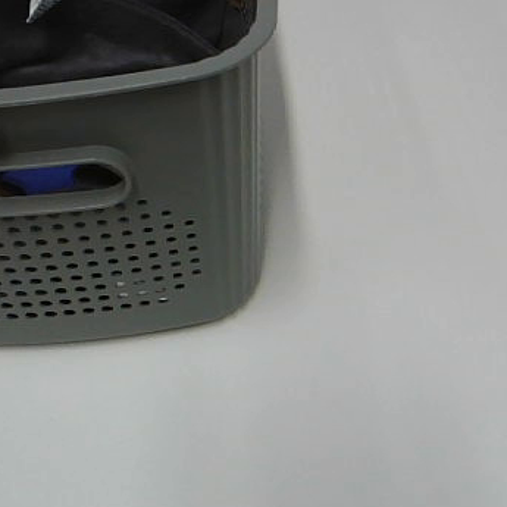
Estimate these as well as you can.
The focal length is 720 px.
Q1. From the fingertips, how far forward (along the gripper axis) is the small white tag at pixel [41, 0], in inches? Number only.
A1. 14.6

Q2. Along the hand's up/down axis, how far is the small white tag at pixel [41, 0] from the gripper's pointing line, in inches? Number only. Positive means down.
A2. -2.0

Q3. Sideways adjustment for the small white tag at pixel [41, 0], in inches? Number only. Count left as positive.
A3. 5.3

